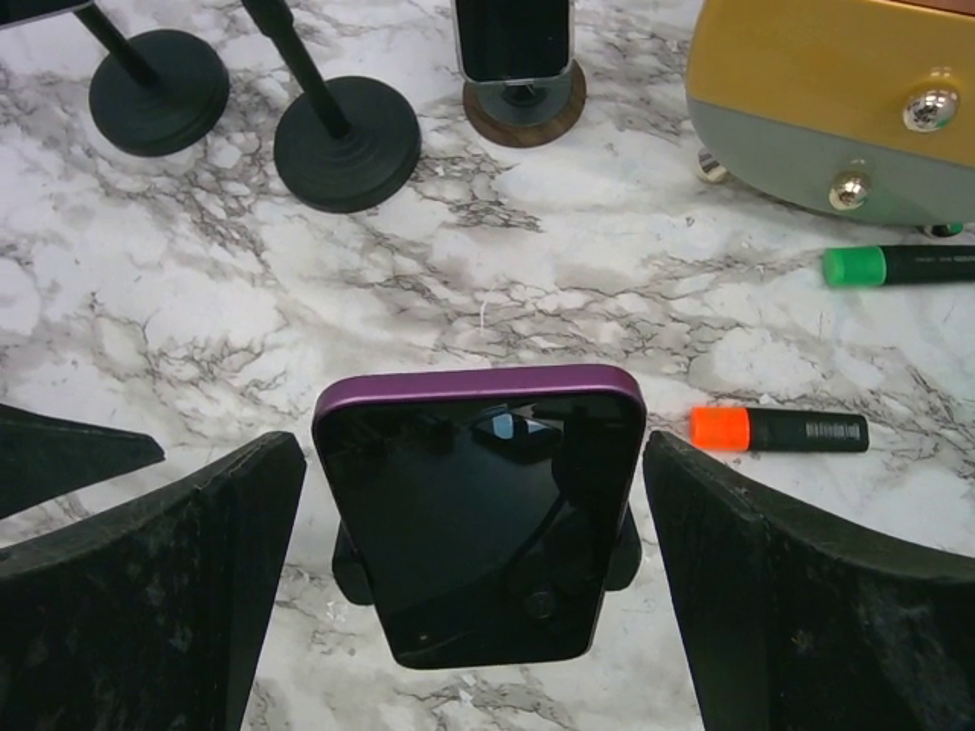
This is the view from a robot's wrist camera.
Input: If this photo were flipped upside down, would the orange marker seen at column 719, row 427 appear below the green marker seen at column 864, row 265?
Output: no
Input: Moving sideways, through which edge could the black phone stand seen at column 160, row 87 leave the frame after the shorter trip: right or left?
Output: left
